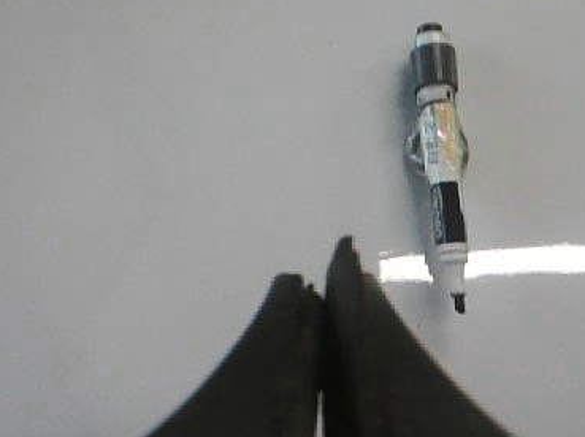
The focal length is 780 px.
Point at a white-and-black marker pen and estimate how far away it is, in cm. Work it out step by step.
Location: (438, 143)
Edges: (421, 26), (458, 310)
Size in the image = sqrt((458 - 421)**2 + (310 - 26)**2) = 286 px
True size ~ 13.6 cm
Distance = focal length * true size / size in the image = 780 * 13.6 / 286 = 37.1 cm
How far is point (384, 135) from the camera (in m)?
0.390
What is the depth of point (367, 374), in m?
0.088
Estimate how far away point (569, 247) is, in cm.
37.4
